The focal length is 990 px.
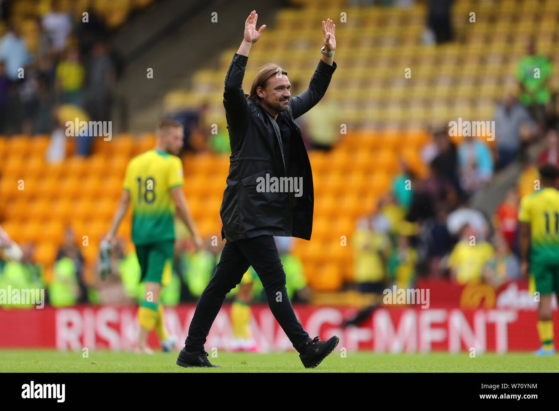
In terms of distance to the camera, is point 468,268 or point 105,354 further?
point 468,268

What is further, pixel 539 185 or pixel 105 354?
pixel 539 185

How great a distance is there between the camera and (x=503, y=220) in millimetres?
14430

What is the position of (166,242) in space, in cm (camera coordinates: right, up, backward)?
(-111, -36, -966)

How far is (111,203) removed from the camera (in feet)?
61.1

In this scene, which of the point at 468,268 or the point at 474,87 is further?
the point at 474,87

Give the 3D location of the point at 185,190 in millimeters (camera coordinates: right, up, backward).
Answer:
(-1727, 281, -18172)

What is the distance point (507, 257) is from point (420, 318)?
5.53 ft

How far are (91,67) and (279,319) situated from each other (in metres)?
14.2

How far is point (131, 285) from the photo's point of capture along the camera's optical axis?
15781 mm

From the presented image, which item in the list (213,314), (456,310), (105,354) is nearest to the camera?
(213,314)

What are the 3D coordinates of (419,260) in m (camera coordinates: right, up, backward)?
(2.04, -0.80, -14.44)

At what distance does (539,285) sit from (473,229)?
12.1 ft

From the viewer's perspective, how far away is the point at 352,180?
17.0 meters

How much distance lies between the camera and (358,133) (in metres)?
18.1

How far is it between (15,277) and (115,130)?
16.9 feet

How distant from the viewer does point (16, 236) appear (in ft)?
61.6

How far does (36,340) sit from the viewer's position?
46.3ft

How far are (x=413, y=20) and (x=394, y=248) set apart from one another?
7.00 m

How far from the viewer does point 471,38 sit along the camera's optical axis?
62.4ft

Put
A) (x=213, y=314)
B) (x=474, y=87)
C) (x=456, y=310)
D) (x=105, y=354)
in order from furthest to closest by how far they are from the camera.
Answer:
1. (x=474, y=87)
2. (x=456, y=310)
3. (x=105, y=354)
4. (x=213, y=314)

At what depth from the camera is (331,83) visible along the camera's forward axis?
63.3 feet
